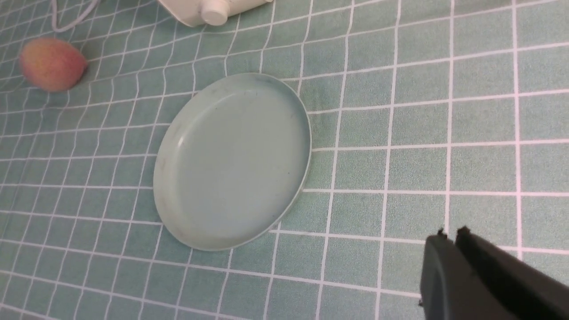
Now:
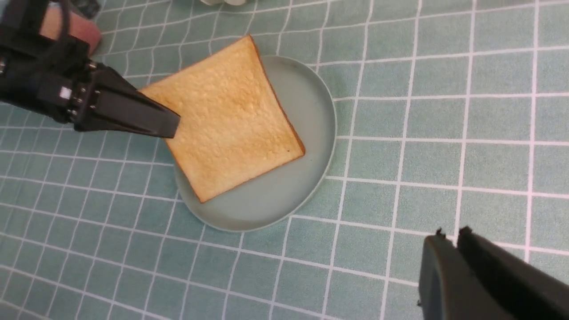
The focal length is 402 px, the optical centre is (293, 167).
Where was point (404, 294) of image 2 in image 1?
[397, 304]
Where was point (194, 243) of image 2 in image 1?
[182, 266]
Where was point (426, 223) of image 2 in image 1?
[415, 230]
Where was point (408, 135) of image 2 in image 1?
[393, 143]
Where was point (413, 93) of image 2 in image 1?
[396, 101]
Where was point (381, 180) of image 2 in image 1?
[368, 189]
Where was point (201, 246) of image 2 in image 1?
[189, 269]
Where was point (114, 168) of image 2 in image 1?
[101, 195]
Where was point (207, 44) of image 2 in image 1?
[191, 65]
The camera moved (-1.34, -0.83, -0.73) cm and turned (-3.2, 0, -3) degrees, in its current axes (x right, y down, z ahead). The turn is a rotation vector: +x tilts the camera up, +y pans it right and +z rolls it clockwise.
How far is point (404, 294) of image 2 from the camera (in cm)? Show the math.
Match in image 1: (397, 304)
Lens distortion: small
Without the rotation = (397, 304) rotated by (3.2, 0, 3) degrees = (389, 285)
Shift in x = 389 − 404 = -15 px
Pixels from centre = 389 − 293 = 96 px
Depth = (focal length × move right − pixels from centre × move ahead) / shift = (402 × (-1.34) − 96 × (-0.73)) / (-15) = (-538.68 − (-70.08)) / (-15) = -468.6 / (-15) = 31.2 cm
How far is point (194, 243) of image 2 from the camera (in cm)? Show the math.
Match in image 1: (182, 266)
Lens distortion: small
Without the rotation = (182, 266) rotated by (3.2, 0, 3) degrees = (179, 237)
Shift in x = 179 − 194 = -15 px
Pixels from centre = 179 − 293 = -114 px
Depth = (focal length × move right − pixels from centre × move ahead) / shift = (402 × (-1.34) − (-114) × (-0.73)) / (-15) = (-538.68 − 83.22) / (-15) = -621.9 / (-15) = 41.5 cm
